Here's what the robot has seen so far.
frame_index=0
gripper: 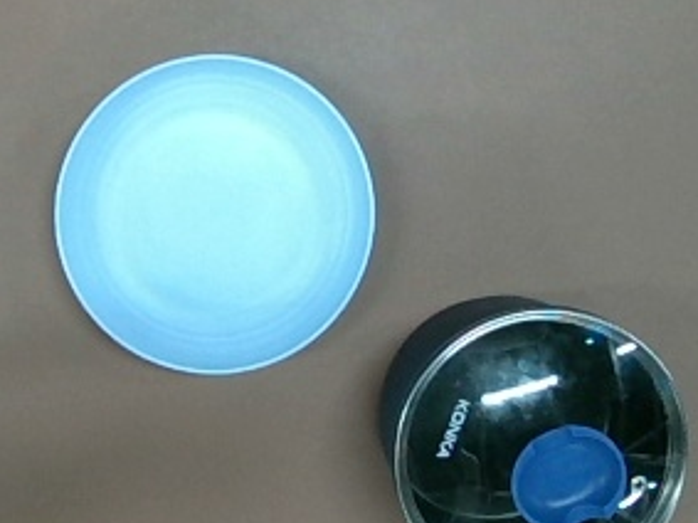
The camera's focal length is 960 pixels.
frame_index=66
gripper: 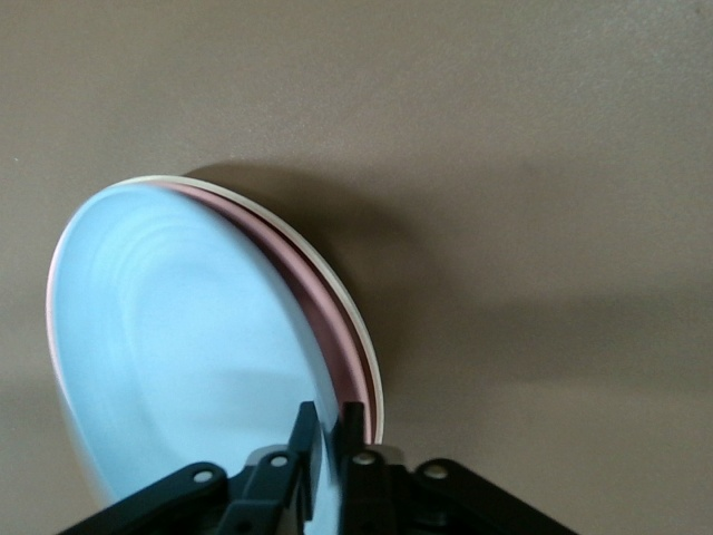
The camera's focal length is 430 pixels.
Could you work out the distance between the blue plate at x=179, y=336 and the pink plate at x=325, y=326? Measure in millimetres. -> 95
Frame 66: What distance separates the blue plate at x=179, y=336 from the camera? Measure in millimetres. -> 215
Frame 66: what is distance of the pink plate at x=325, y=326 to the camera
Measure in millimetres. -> 161
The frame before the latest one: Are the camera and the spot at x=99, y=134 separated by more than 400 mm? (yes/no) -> yes
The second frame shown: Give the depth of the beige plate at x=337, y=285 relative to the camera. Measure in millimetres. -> 170
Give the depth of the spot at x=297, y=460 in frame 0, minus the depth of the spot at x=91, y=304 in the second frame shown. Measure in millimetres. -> 420
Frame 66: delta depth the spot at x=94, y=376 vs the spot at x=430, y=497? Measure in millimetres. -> 127
